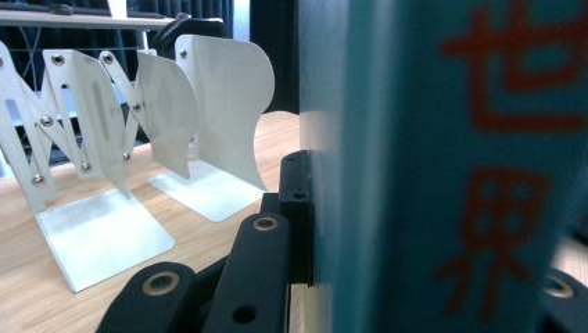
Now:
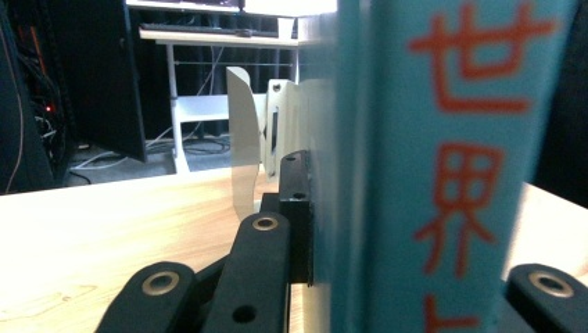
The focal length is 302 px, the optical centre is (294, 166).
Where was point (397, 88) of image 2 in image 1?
moved
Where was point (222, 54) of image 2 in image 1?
[41, 38]
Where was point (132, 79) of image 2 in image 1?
out of view
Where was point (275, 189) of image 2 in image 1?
[102, 184]
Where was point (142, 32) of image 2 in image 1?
out of view
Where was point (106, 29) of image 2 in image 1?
out of view
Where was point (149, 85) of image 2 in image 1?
out of view
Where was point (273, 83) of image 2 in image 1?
[54, 55]
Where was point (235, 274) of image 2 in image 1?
on the gripper
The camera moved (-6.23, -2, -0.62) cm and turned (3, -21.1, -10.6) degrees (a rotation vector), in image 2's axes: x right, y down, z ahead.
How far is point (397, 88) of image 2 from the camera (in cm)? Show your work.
In image 1: it moved, so can't triangulate
Depth by eye: about 3.9 cm
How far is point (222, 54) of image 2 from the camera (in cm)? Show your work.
In image 1: (41, 38)
Lens distortion: small
Without the rotation = (41, 38) rotated by (-3, 21.1, 10.6) degrees = (213, 51)
Shift in x = 213 - 222 = -9 px, too small to triangulate
Depth by eye: about 183.9 cm
